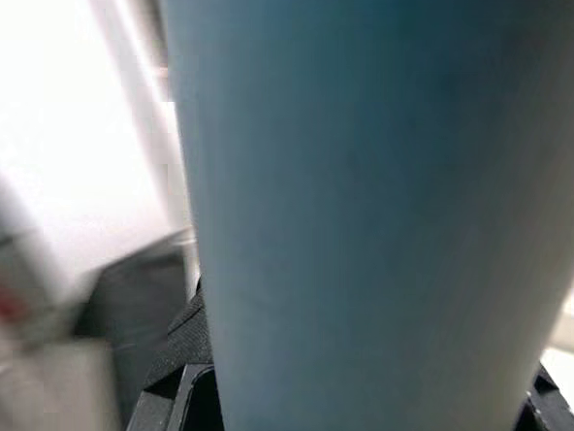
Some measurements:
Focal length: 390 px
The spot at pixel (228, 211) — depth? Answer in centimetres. It's roughly 4.8 centimetres from the lens.
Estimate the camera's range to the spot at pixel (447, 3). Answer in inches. Depth: 1.3 inches.
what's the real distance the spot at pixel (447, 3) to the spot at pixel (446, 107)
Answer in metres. Somewhere around 0.009 metres.
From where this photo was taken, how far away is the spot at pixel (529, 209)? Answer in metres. I'd say 0.042 metres.
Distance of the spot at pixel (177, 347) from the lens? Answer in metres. Looks like 0.072 metres.
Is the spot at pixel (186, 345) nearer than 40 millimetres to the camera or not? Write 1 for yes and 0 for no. 0
